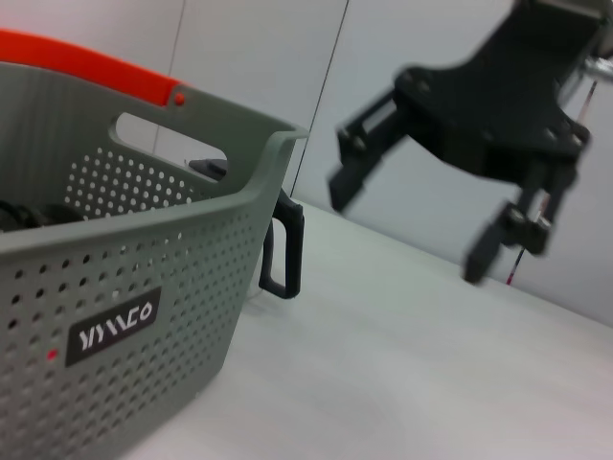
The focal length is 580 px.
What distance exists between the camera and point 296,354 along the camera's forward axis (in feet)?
1.631

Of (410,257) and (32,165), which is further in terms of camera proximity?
(410,257)

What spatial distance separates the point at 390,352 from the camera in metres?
0.552

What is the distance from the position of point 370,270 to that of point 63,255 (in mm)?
565

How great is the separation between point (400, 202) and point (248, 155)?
538mm

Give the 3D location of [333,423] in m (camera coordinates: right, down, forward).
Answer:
(0.024, 0.136, 0.420)

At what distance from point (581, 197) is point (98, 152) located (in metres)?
0.654

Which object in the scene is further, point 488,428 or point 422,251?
point 422,251

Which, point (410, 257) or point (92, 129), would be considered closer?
point (92, 129)

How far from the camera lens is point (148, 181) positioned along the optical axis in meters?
0.470

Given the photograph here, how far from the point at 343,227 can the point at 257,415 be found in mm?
532

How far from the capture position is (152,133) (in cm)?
76.4

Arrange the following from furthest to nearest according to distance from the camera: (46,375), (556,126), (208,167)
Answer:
(208,167) > (556,126) > (46,375)

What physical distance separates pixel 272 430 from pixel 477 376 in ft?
0.819

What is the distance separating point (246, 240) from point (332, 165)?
61.3 centimetres

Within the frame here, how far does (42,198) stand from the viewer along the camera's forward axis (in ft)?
1.611

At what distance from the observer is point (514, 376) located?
1.912 feet

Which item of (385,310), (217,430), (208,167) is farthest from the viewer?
(385,310)

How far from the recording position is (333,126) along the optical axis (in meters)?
0.950

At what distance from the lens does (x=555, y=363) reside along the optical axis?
64.2 cm

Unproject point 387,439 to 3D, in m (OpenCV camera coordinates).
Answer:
(0.062, 0.147, 0.419)

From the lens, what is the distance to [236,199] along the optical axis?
0.316 meters

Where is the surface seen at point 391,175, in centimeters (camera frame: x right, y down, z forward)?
(14.4, -9.3, 92.6)
